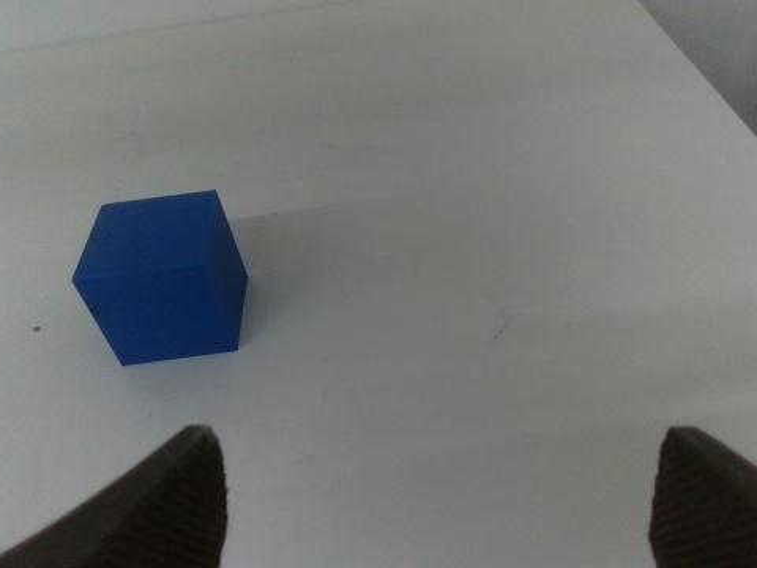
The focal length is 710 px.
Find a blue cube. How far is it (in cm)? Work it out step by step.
Position in the image: (163, 278)
Opposite edges: (148, 199), (170, 359)
Apparent size = √((170 − 148)² + (359 − 199)²) = 162 px
Actual size ≈ 6.9 cm
Depth = focal length × actual size ÷ apparent size = 710 × 6.9 ÷ 162 = 30.2 cm
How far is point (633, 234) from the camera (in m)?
0.343
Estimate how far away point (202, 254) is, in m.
0.279
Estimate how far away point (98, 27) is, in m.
0.595
